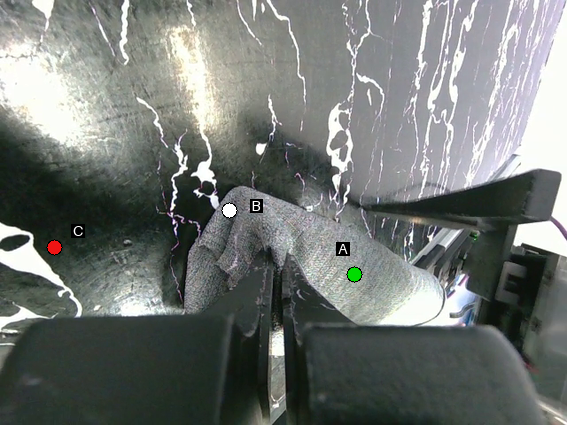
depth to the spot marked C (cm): 11
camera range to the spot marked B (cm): 15
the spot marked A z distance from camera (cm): 19
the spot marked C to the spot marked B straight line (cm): 7
